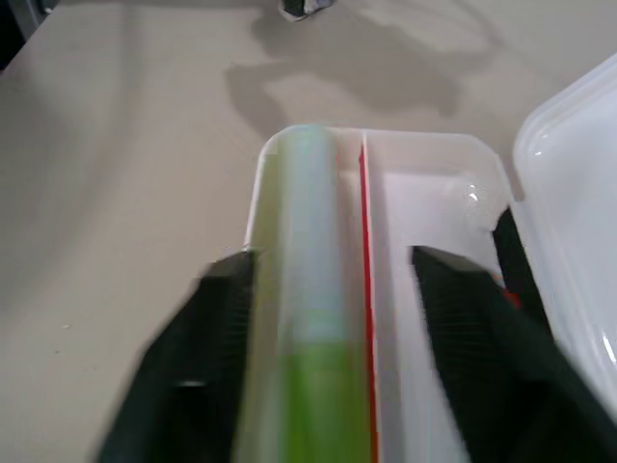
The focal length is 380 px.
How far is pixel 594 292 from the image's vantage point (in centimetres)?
11.2

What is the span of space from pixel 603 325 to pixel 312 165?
4.10 inches

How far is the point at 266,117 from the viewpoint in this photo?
0.185 meters

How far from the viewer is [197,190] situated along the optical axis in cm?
15.7

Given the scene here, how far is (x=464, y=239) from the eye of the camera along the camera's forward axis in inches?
5.97

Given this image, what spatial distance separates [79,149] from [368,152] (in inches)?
5.09

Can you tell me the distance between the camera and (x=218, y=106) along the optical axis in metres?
0.187

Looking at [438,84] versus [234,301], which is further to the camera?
[438,84]

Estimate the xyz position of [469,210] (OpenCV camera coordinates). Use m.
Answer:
(0.069, -0.008, 0.158)

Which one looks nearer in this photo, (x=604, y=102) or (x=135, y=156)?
(x=604, y=102)

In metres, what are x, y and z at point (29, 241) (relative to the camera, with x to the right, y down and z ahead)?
(-0.104, 0.004, 0.144)

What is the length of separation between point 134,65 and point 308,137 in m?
0.118

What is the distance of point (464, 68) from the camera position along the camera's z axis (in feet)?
0.689

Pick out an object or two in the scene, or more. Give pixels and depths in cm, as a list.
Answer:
- green marker [308,288]: 11.4 cm

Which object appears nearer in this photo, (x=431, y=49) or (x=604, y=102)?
(x=604, y=102)

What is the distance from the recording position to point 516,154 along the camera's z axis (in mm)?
147

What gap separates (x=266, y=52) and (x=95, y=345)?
170mm

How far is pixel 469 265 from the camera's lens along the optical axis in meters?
0.084
